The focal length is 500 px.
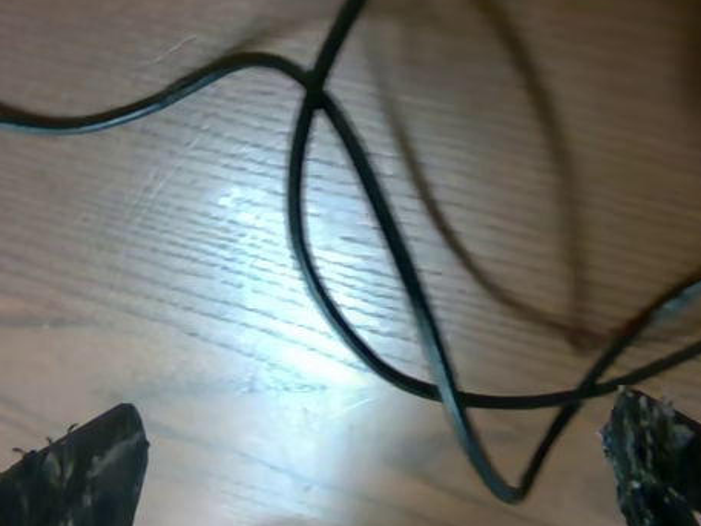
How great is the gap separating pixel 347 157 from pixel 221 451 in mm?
163

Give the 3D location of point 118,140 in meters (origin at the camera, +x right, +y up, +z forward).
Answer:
(-0.083, 0.044, 0.180)

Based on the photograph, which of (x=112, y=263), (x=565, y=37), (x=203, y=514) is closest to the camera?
(x=565, y=37)

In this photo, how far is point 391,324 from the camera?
19.6cm

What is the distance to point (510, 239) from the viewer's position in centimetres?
17.3

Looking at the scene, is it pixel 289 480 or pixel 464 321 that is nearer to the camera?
pixel 464 321

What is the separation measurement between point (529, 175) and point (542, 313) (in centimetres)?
5.4

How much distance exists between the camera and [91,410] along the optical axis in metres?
0.25

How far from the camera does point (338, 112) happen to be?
16.2 centimetres

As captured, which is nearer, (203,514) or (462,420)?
(462,420)

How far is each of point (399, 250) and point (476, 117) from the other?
0.174ft

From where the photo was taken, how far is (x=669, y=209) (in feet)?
0.52

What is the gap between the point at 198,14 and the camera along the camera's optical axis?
0.512 ft

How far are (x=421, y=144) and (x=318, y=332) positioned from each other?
8.6cm

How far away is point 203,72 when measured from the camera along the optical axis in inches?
6.45

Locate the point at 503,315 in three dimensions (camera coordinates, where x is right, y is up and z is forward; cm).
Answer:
(5.8, -2.0, 18.7)

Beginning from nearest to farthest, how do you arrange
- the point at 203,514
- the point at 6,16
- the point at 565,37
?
the point at 565,37 → the point at 6,16 → the point at 203,514

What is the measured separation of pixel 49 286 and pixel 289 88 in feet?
0.46

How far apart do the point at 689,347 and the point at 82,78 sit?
23.7cm

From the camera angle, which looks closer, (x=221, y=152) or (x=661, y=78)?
(x=661, y=78)

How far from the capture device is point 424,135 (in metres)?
0.16

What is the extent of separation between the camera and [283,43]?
0.16 meters

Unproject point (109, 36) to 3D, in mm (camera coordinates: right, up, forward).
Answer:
(-78, 74, 164)
